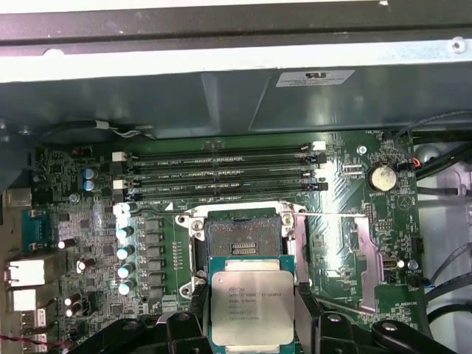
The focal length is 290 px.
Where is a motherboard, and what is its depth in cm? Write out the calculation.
Pixel: (138, 215)
Edge pixels: (22, 244), (418, 227)
Apparent size = √((418 - 22)² + (244 - 227)²) = 396 px
True size ≈ 30.5 cm
Distance = focal length × true size / apparent size = 290 × 30.5 / 396 = 22.3 cm
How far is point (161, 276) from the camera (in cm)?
22.0
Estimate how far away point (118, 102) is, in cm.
14.6
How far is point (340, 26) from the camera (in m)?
0.08
